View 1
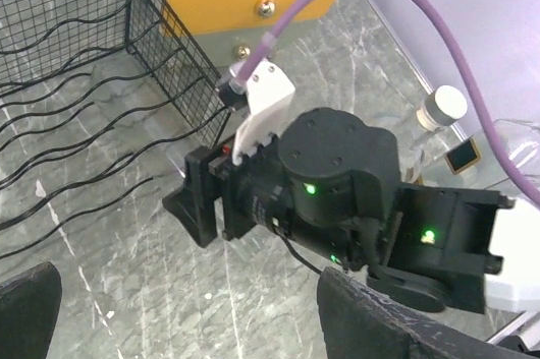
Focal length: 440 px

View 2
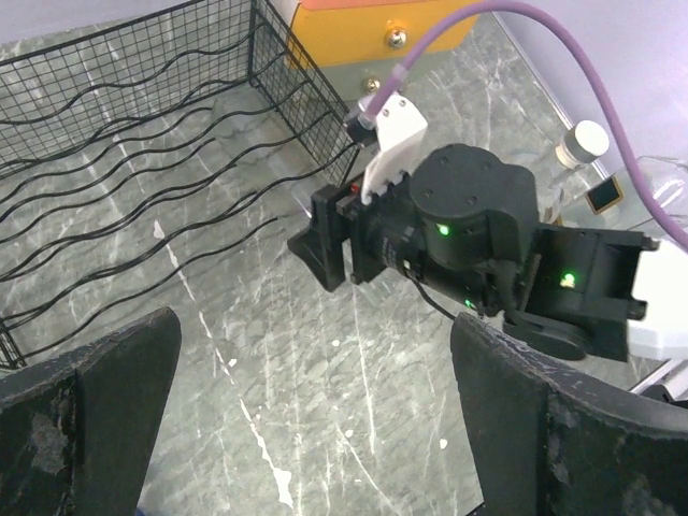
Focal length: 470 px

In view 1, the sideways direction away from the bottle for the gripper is left.
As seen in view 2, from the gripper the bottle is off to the right.
